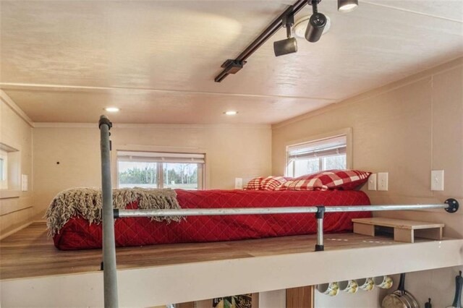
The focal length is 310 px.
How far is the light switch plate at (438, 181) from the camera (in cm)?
210.4
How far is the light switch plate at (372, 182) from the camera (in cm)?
262.3
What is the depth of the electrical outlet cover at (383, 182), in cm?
252.9
